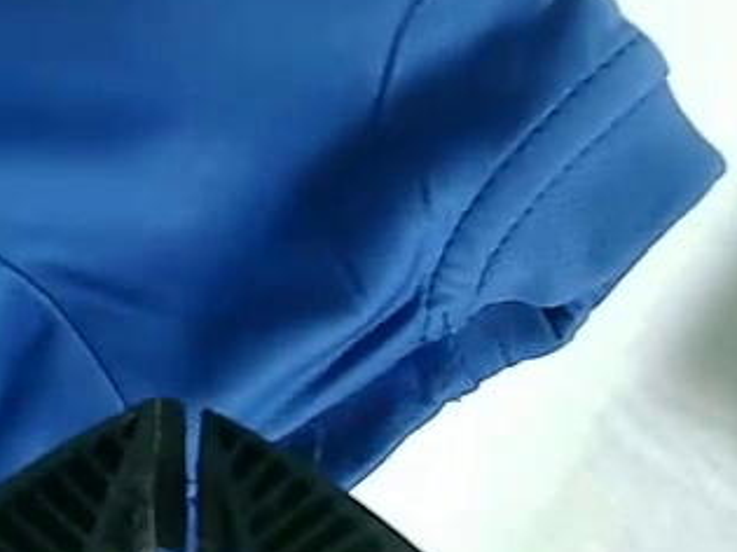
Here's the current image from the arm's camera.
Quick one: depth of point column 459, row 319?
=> The camera is 188 millimetres from point column 459, row 319.
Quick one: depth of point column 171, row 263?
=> The camera is 185 millimetres from point column 171, row 263.
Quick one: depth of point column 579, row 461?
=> The camera is 217 millimetres from point column 579, row 461.
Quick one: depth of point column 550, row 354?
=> The camera is 198 millimetres from point column 550, row 354.
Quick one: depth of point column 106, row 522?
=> The camera is 107 millimetres from point column 106, row 522.
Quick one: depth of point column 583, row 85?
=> The camera is 181 millimetres from point column 583, row 85.
